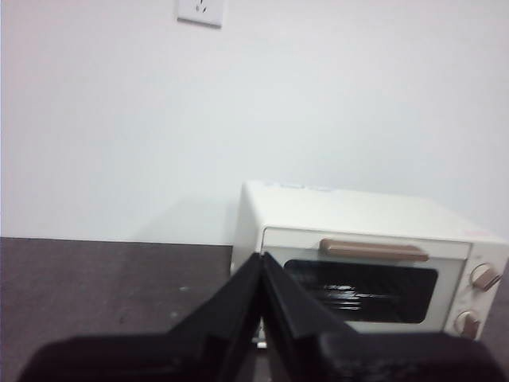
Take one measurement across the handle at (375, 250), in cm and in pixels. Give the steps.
Real size ≈ 13.9 cm
Edge pixels: (319, 246), (428, 255)
Apparent size = √((428 − 319)² + (255 − 246)²) = 109 px
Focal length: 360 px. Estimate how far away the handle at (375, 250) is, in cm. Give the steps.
Depth = focal length × real size / apparent size = 360 × 13.9 / 109 = 45.9 cm
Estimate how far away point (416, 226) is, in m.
0.511
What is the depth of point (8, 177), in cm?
70.1
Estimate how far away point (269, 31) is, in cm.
71.4
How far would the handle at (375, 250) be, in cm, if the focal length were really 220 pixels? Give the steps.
Depth = focal length × real size / apparent size = 220 × 13.9 / 109 = 28.1 cm
